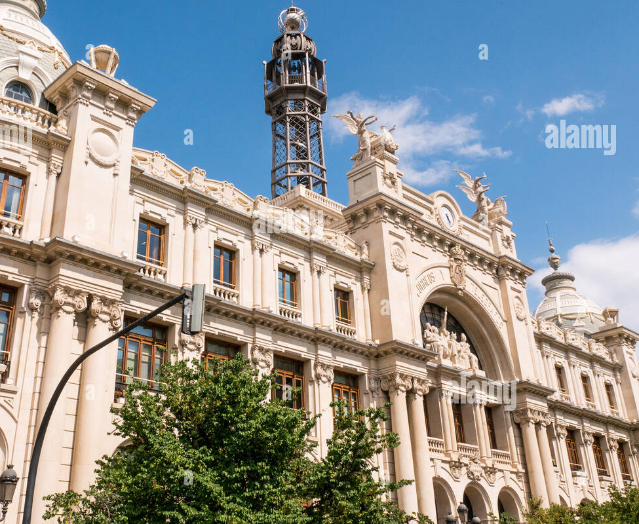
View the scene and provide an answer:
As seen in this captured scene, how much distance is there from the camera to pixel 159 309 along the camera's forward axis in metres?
13.5

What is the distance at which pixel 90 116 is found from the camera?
26059 millimetres

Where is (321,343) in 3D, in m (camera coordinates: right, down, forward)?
(0.08, 3.69, 31.97)

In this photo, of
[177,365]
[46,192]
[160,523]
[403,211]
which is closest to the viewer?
[160,523]

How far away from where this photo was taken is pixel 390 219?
1476 inches

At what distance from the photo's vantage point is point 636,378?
190ft

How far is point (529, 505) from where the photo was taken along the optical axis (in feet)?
121

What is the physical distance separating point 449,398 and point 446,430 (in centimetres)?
185

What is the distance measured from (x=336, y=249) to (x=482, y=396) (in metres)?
12.4

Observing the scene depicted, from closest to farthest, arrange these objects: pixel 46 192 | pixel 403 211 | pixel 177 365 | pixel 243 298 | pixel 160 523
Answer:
pixel 160 523 < pixel 177 365 < pixel 46 192 < pixel 243 298 < pixel 403 211

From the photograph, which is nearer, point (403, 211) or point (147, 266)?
point (147, 266)

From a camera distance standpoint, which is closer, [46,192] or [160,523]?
[160,523]

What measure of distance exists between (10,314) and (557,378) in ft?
129

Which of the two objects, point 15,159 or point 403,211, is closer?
point 15,159

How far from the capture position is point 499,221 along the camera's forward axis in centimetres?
4671

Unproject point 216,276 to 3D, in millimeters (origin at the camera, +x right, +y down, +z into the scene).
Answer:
(-4351, 624, 29656)

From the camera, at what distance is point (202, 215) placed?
96.7ft

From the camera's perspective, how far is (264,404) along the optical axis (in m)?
20.2

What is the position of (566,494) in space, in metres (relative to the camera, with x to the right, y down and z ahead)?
(15.09, 14.25, 44.03)

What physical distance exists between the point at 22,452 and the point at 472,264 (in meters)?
29.2

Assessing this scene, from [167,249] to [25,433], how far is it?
933 cm

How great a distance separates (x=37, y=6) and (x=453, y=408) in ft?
97.7

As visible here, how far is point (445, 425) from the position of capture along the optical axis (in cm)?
3583
